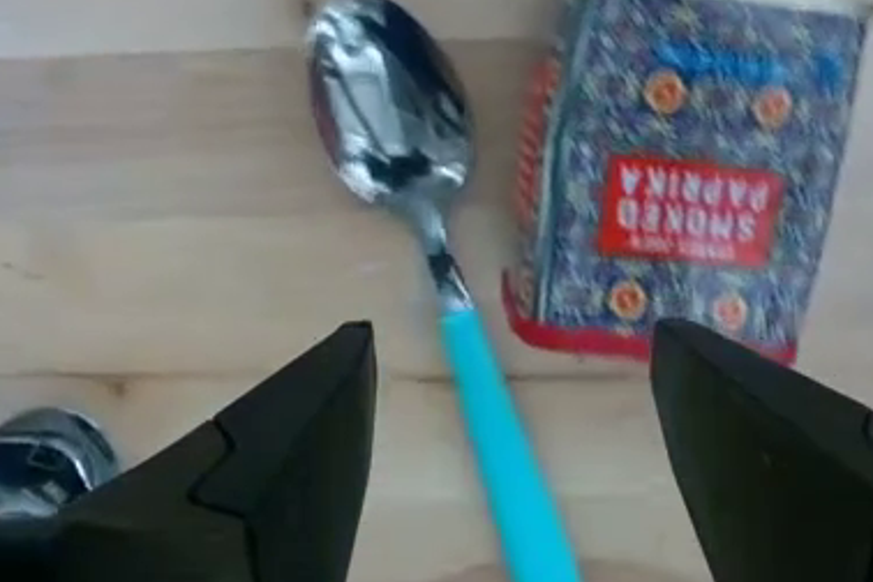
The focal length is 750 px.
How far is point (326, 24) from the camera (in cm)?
17.3
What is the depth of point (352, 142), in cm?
18.4
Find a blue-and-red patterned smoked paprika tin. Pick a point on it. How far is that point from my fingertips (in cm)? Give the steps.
Where the fingertips would meet: at (532, 364), depth ≈ 10.9 cm
Blue-and-red patterned smoked paprika tin: at (691, 84), depth ≈ 15.2 cm
Forward = object depth - fingertip depth = 15.2 - 10.9 = 4.3 cm
Right of the fingertips ≈ 3.7 cm
Down from the fingertips ≈ -5.0 cm
Straight-line distance = sqrt(forward^2 + right^2 + down^2) = sqrt(4.3^2 + 3.7^2 + (-5.0)^2) = 7.6 cm
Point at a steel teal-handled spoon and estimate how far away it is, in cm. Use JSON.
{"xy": [396, 123], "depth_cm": 18.4}
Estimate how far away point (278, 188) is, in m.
0.200
